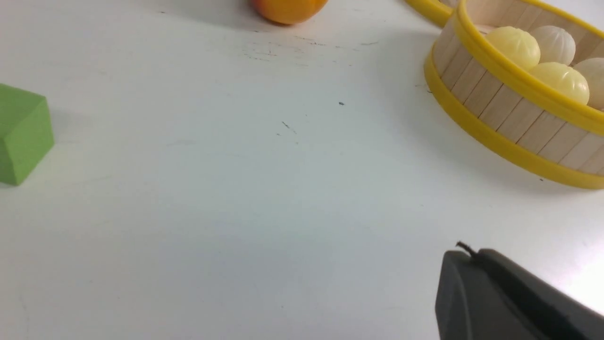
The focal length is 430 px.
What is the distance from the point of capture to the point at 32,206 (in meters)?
0.21

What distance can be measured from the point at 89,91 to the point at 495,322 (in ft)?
0.88

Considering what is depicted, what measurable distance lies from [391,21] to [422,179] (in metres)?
0.25

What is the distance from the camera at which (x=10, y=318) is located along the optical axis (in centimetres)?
17.2

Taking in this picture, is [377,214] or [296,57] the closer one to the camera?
[377,214]

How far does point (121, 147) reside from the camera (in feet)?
0.81

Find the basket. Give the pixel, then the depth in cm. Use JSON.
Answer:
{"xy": [495, 118], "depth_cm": 35.2}

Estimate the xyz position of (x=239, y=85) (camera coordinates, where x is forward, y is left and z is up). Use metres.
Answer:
(0.320, 0.049, 0.067)

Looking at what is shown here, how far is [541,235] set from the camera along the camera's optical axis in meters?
0.31

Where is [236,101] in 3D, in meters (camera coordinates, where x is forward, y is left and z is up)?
(0.307, 0.049, 0.053)

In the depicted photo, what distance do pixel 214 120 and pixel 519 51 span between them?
0.28 metres

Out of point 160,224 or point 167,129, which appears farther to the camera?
point 167,129

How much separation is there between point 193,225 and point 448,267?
0.15 m

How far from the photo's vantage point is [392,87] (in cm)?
38.6

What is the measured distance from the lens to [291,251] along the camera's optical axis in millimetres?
234

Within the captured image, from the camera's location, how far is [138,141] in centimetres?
25.4

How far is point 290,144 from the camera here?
0.959 ft

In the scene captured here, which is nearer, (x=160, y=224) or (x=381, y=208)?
(x=160, y=224)
